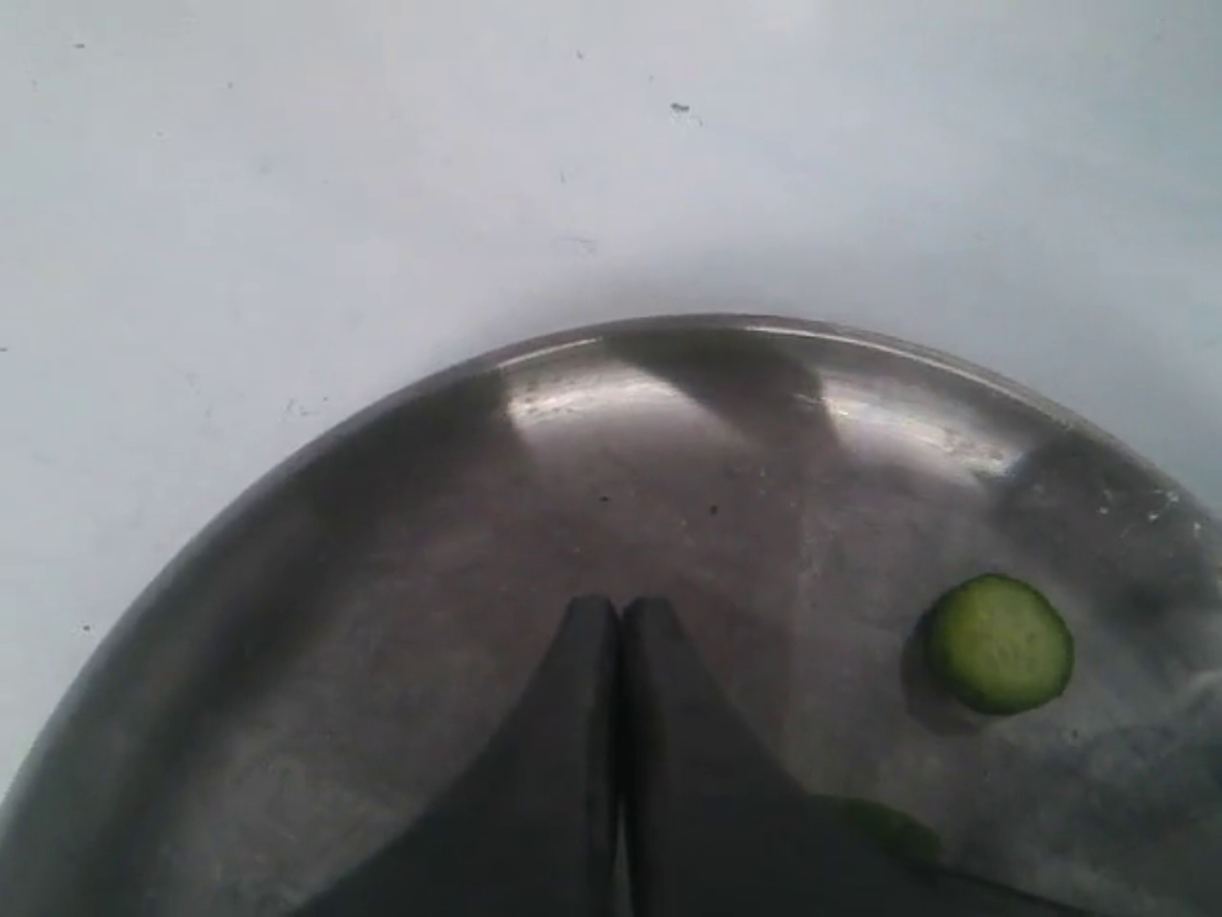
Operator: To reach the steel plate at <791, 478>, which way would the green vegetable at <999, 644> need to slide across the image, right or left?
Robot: left
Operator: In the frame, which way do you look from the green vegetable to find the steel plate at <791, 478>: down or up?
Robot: up
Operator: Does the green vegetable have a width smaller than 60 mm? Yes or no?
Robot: yes
